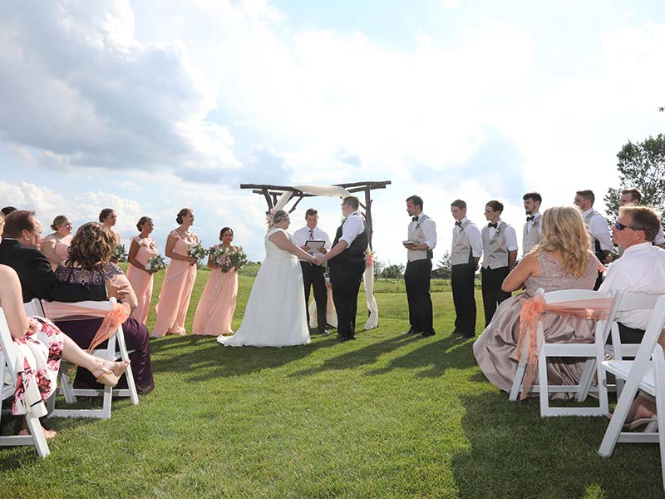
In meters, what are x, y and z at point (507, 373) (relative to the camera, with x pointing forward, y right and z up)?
(5.14, 1.77, -1.26)

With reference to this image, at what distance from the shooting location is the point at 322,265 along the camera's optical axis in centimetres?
945

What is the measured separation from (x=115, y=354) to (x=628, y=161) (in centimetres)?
3726

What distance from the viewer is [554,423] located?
4.19 meters

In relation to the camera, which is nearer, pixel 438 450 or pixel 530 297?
pixel 438 450

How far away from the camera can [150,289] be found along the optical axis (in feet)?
31.2

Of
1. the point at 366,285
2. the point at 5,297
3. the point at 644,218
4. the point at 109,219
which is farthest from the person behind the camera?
the point at 366,285

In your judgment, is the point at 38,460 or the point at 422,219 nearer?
the point at 38,460

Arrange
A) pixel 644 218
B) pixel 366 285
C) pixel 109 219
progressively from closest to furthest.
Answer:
1. pixel 644 218
2. pixel 109 219
3. pixel 366 285

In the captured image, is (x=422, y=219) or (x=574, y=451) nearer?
(x=574, y=451)

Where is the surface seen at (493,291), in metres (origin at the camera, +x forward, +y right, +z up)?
(9.70, 3.07, -0.80)

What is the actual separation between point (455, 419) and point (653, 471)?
1.45 meters

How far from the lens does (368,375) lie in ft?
20.0

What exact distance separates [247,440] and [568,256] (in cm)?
337

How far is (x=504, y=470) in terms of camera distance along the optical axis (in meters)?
3.28

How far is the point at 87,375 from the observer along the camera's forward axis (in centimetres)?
501

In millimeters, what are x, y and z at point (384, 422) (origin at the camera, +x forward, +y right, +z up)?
(4249, 437, -1456)

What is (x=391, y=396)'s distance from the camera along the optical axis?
511cm

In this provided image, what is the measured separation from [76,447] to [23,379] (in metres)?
0.71

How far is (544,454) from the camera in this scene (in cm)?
354

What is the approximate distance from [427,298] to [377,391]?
4606 mm

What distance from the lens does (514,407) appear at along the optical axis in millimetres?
4650

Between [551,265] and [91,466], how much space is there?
4273 millimetres
